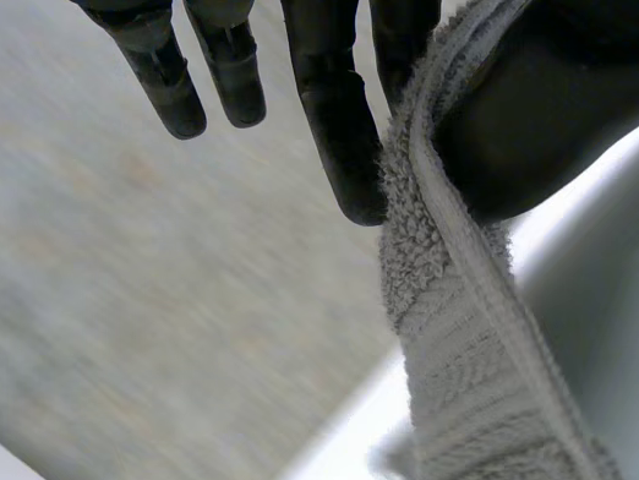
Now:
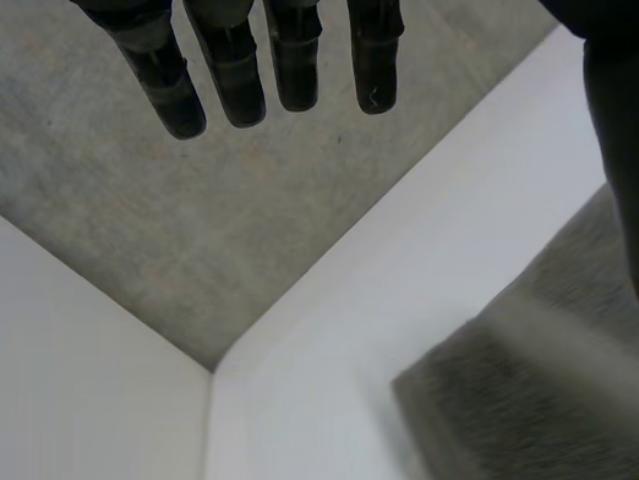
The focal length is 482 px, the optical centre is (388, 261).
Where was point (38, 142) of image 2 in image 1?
[25, 341]
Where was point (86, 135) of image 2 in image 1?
[75, 330]
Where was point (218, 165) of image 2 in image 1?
[208, 350]
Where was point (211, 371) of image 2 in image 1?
out of view
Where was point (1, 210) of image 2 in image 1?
out of view
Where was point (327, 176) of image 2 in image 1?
[321, 352]
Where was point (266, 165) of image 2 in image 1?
[258, 346]
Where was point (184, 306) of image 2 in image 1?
out of view
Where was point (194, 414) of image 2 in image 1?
out of view
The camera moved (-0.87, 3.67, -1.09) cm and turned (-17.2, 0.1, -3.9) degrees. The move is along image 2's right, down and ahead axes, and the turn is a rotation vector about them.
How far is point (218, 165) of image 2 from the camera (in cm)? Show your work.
Match in image 1: (208, 350)
Lens distortion: small
Corrected for the turn = (208, 350) rotated by (17.2, -0.1, 3.9) degrees = (207, 192)
Shift in y = 192 - 165 = 27 px
Pixels from centre = 192 - 261 = -69 px
Depth = (focal length × move down - pixels from centre × move ahead) / shift = (482 × 3.67 - (-69) × (-1.09)) / 27 = (1768.94 - 75.21) / 27 = 1693.73 / 27 = 62.7 cm
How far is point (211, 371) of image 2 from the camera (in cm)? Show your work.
Match in image 1: out of view, so can't triangulate
Depth by eye ≈ 66.8 cm
